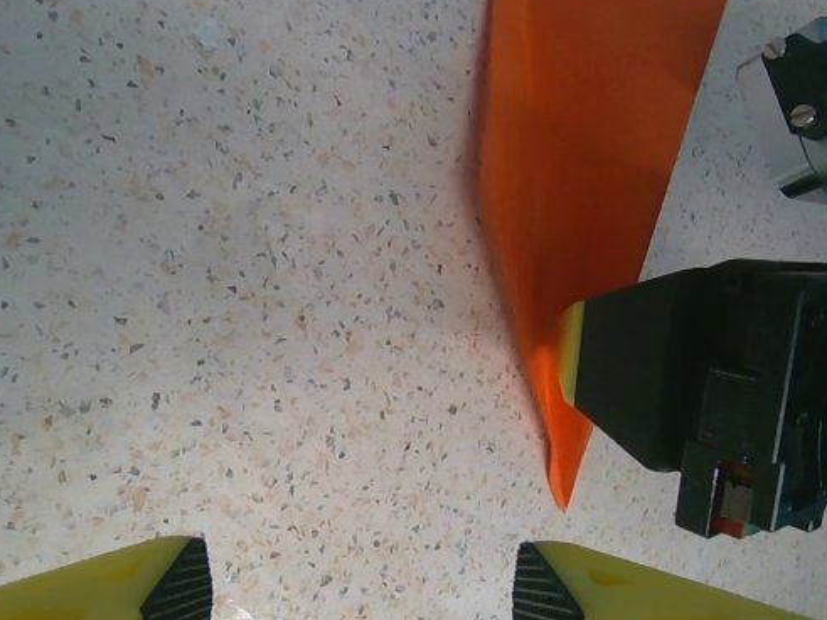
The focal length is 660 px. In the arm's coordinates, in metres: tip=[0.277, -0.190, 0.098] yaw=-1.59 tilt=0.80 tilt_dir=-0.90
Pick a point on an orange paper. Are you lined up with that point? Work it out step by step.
Orange paper: pixel (595, 59)
Spot straight below the gripper: (145, 467)
Error right in the image ≈ 0.164 m
Error up in the image ≈ 0.137 m
Image right, in the arm's axes = (cos(yaw), sin(yaw)) = (cos(-1.59), sin(-1.59)) = (-0.019, -1.000)
Image up, in the arm's axes = (-sin(yaw), cos(yaw)) = (1.000, -0.019)
Move = error right × image right + error up × image up = 0.164 × (-0.019, -1.000) + 0.137 × (1.000, -0.019) = (0.134, -0.167) m
Goal = tip + move = (0.277, -0.190) + (0.134, -0.167) = (0.411, -0.357) m
Distance to move = √(0.134² + (-0.167)²) = 0.214 m
Lined up (within 0.02 m)? 0.214 ≥ 0.02, so no
